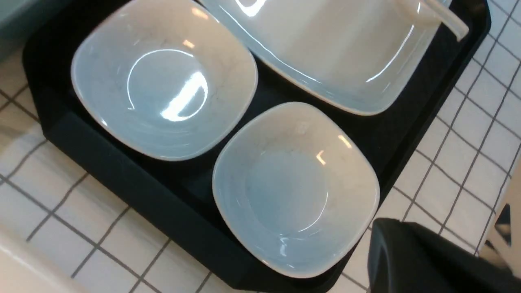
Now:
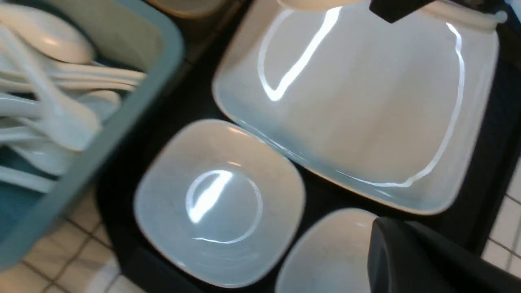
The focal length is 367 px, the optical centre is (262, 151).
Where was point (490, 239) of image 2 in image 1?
[417, 151]
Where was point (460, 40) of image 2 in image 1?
out of view
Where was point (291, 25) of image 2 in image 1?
out of view
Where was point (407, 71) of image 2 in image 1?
out of view
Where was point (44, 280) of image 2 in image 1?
out of view
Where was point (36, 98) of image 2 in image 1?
out of view
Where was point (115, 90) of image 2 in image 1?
out of view
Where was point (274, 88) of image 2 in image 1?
out of view
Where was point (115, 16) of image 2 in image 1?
out of view
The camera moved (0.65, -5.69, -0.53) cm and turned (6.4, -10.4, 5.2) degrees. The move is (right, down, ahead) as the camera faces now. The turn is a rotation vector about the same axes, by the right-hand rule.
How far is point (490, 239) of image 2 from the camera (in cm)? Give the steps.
Same point in image 1: (417, 151)
Lens distortion: small
Corrected for the turn = (417, 151) rotated by (-6.4, 10.4, -5.2) degrees = (505, 175)
Parallax in y = 175 − 239 = -64 px
Pixels from centre = 175 − 151 = 24 px
Depth = (focal length × move down − pixels from centre × move ahead) / parallax = (367 × (-5.69) − 24 × (-0.53)) / (-64) = (-2088.23 − (-12.72)) / (-64) = -2075.51 / (-64) = 32.4 cm
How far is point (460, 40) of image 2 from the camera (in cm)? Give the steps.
Same point in image 1: out of view, so can't triangulate
Depth ≈ 39.1 cm
